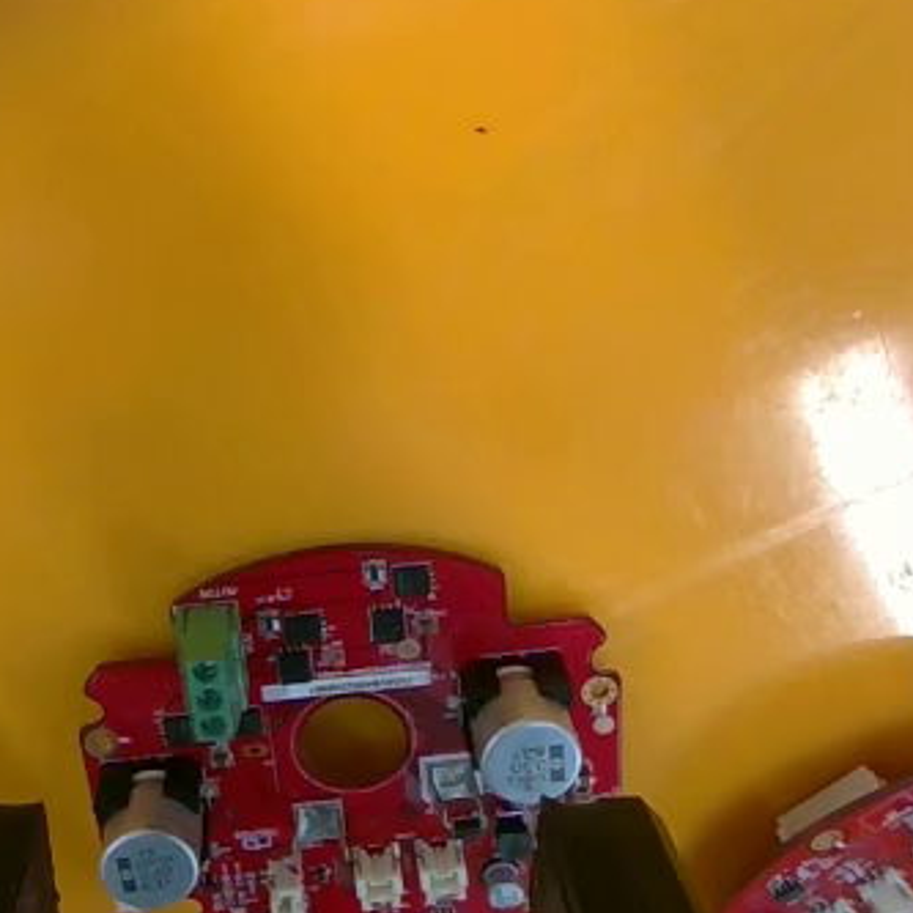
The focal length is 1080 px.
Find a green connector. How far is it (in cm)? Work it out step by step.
Pixel: (209, 648)
Edges: (205, 603), (218, 742)
Span in the image = √((218 - 205)² + (742 - 603)²) = 140 px
Real span ≈ 2.1 cm
Distance from the camera = focal length × real span / span in the image = 1080 × 2.1 / 140 = 16.2 cm
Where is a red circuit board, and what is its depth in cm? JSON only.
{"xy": [250, 796], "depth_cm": 18.5}
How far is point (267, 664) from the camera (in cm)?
17.5
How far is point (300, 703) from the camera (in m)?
0.179
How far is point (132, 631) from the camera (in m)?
0.179
